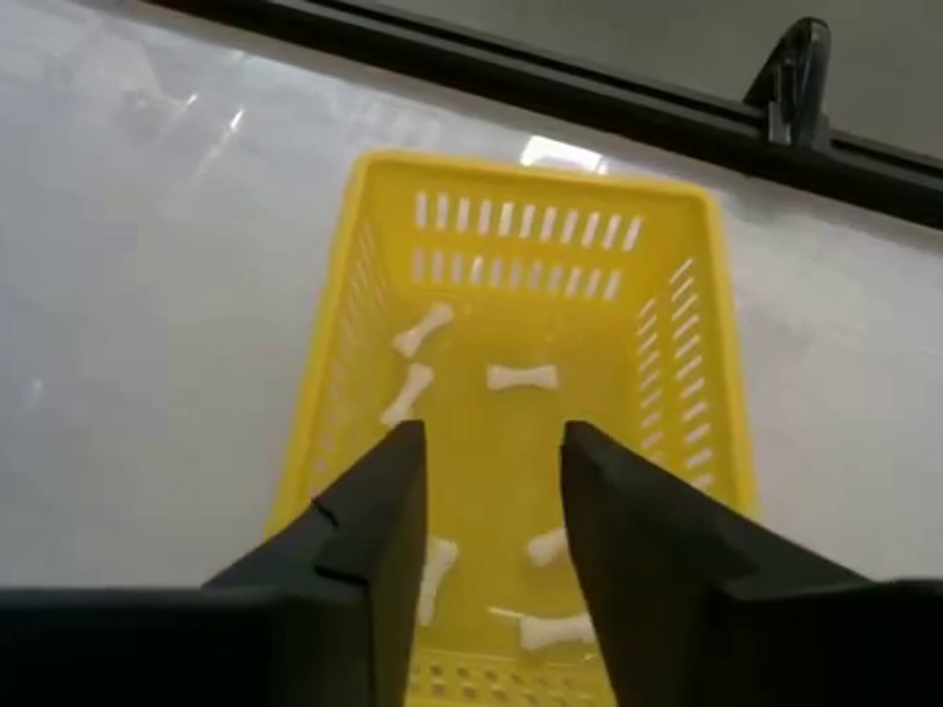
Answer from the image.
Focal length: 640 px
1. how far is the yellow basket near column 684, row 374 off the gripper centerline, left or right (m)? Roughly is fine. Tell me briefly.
0.06m right, roughly.
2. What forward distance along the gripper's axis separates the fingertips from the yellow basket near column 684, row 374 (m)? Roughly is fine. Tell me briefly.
It's 0.08m.
